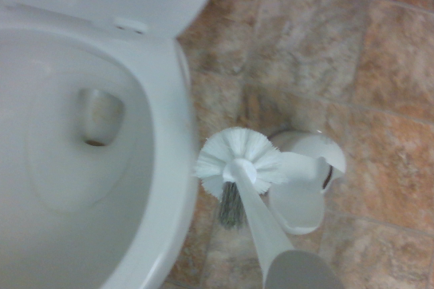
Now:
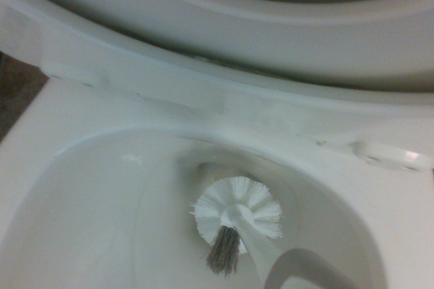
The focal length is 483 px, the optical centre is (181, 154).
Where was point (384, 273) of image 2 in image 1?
[150, 105]
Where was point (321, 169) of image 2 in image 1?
[115, 47]
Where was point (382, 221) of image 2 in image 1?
[147, 75]
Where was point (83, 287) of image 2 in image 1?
out of view
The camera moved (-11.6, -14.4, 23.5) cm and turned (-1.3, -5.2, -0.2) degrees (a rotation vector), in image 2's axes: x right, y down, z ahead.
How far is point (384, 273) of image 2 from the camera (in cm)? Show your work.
Match in image 1: (150, 105)
Lens distortion: small
Corrected for the turn = (150, 105) rotated by (1.3, 5.2, 0.2) degrees = (194, 94)
Disparity in x = 194 - 384 = -190 px
Pixels from centre = 194 - 181 = 13 px
Depth = (focal length * move right - pixels from centre * move ahead) / disparity = (483 * (-11.6) - 13 * 23.5) / (-190) = (-5602.8 - 305.5) / (-190) = -5908.3 / (-190) = 31.1 cm
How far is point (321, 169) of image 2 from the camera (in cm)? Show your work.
Match in image 1: (115, 47)
Lens distortion: small
Corrected for the turn = (115, 47) rotated by (1.3, 5.2, 0.2) degrees = (159, 36)
Disparity in x = 159 - 321 = -162 px
Pixels from centre = 159 - 181 = -22 px
Depth = (focal length * move right - pixels from centre * move ahead) / disparity = (483 * (-11.6) - (-22) * 23.5) / (-162) = (-5602.8 - (-517)) / (-162) = -5085.8 / (-162) = 31.4 cm
